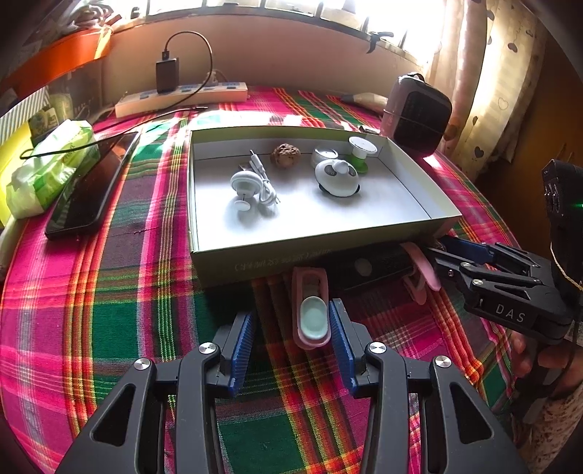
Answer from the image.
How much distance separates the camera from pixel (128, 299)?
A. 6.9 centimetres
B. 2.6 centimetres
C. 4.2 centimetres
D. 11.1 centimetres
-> D
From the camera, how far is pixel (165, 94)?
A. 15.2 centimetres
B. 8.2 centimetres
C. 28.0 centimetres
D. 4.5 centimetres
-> C
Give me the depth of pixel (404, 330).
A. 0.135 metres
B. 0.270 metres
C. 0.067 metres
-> A
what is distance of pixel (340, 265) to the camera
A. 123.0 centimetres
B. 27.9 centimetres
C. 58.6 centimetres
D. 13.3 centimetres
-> D
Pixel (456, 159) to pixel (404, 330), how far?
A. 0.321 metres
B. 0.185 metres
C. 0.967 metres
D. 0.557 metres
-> C
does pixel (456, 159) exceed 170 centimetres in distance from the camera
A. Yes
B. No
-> B
